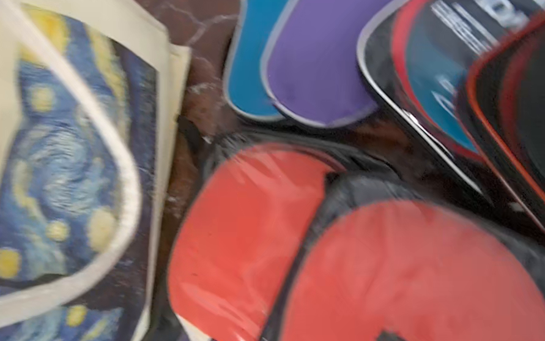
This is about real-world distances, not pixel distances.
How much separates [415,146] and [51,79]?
0.901 ft

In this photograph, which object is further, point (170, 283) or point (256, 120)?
point (256, 120)

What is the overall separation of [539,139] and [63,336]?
1.047ft

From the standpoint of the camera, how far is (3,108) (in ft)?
0.711

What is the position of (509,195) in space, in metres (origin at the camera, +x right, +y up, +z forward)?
(0.153, -0.012, 0.334)

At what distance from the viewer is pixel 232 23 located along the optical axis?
47.2 cm

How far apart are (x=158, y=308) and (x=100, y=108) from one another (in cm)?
16.3

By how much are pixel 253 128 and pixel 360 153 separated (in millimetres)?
107

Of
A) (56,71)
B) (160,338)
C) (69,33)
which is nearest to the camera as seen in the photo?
(56,71)

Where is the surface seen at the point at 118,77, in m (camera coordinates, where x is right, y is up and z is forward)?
(-0.126, 0.071, 0.315)

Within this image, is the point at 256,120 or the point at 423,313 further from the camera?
the point at 256,120

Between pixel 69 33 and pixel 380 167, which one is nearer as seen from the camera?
pixel 69 33

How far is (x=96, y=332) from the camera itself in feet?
0.897

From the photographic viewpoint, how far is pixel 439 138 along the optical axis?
1.130ft

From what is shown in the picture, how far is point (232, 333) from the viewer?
0.324 meters

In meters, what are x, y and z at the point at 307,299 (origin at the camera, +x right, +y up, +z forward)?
(0.018, -0.076, 0.292)

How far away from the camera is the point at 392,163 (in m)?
0.379

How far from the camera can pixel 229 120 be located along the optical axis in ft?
1.387

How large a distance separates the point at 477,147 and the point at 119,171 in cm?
25.4

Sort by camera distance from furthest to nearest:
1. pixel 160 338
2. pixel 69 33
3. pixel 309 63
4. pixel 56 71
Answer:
pixel 309 63
pixel 160 338
pixel 69 33
pixel 56 71

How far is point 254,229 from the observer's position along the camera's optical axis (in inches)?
13.71

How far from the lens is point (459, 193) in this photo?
0.363 meters

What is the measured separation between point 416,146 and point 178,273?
0.219m
